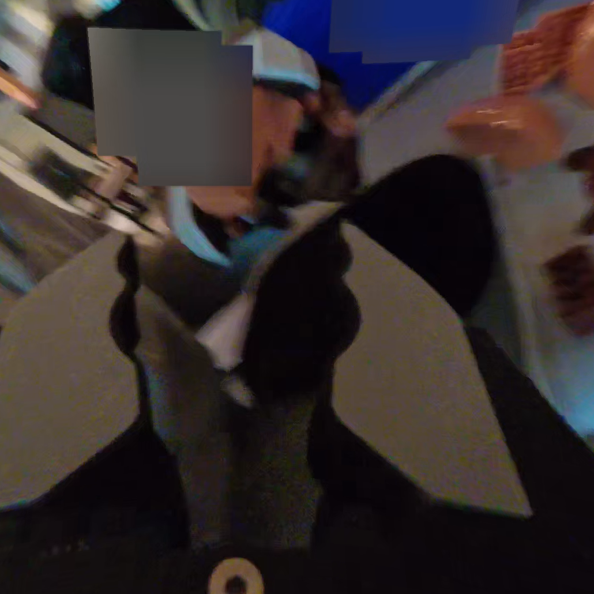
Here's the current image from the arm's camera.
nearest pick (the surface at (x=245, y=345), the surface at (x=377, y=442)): the surface at (x=377, y=442)
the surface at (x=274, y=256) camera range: 36 centimetres
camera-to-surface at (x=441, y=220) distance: 25 centimetres
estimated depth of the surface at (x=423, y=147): 32 centimetres
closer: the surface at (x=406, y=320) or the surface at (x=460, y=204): the surface at (x=406, y=320)
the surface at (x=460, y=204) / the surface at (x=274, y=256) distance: 15 centimetres
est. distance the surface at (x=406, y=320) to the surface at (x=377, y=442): 3 centimetres
